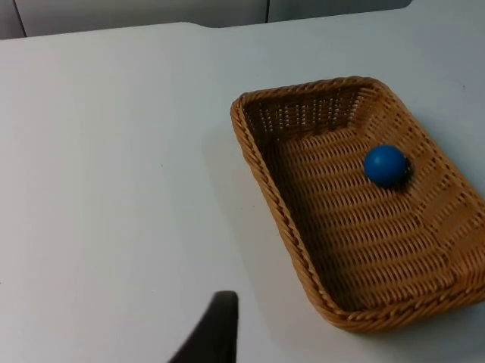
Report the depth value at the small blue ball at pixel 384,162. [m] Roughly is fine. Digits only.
0.50
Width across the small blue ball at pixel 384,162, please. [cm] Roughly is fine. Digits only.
5
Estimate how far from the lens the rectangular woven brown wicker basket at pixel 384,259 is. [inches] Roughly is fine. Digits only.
18
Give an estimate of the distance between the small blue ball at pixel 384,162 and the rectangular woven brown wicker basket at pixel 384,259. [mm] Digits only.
105
